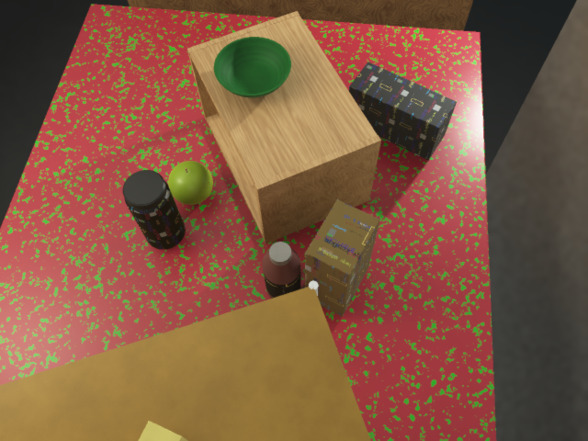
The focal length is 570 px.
- shallower of the spot at [288, 227] and the bottle located at [281, 270]: the bottle located at [281, 270]
- the jar located at [154, 209] depth estimate: 80.1 centimetres
- the jar located at [154, 209] / the bottle located at [281, 270] distance: 20.0 centimetres
- camera depth of the bowl located at [252, 66]: 86.0 centimetres
- estimated 3D distance, the box located at [402, 109] to the bowl located at [252, 66]: 25.3 centimetres
- distance from the spot at [240, 186] to the spot at [234, 368]: 43.1 centimetres
- dist the spot at [288, 227] to the spot at [548, 337]: 52.1 centimetres
- the box located at [402, 109] depth (from camera): 92.0 centimetres
